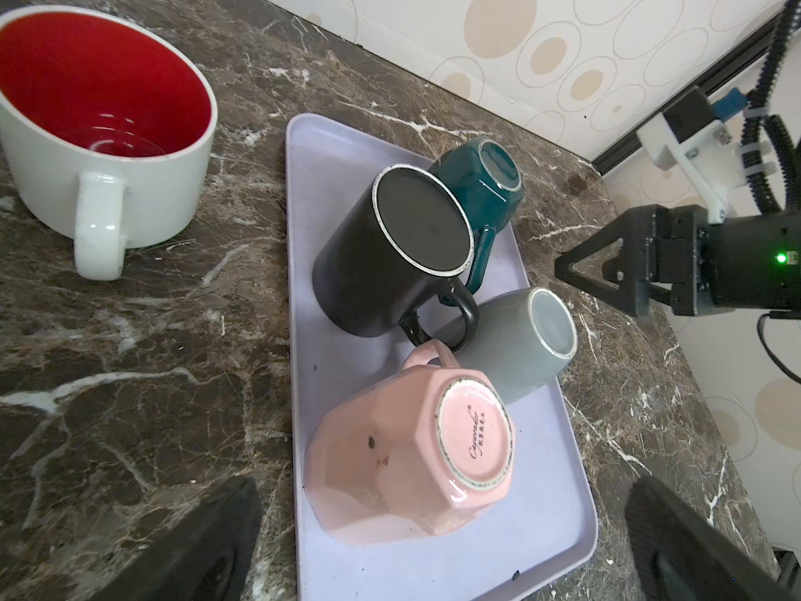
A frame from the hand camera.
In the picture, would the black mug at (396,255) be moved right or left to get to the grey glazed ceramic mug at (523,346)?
Right
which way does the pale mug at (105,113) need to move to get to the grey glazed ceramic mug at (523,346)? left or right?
Right
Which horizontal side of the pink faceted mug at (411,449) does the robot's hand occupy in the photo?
Right
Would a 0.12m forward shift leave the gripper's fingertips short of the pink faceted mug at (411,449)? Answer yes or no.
No
